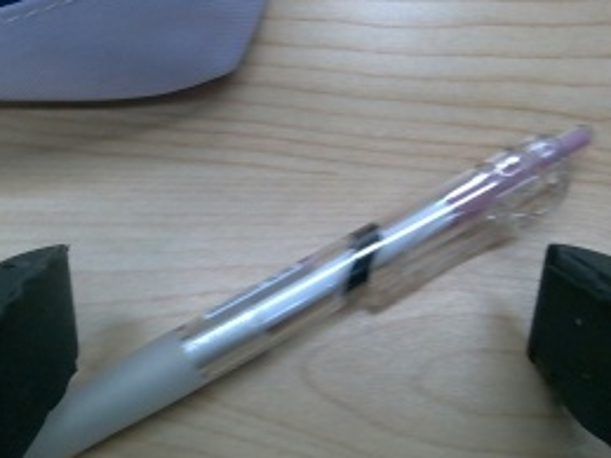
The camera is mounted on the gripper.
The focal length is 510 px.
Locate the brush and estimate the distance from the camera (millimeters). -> I don't see the brush anywhere in the frame.
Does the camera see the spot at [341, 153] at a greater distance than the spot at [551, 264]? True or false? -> true
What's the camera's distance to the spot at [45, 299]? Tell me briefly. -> Roughly 73 mm.
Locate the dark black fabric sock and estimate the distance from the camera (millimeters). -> This image doesn't seem to have a dark black fabric sock in it.
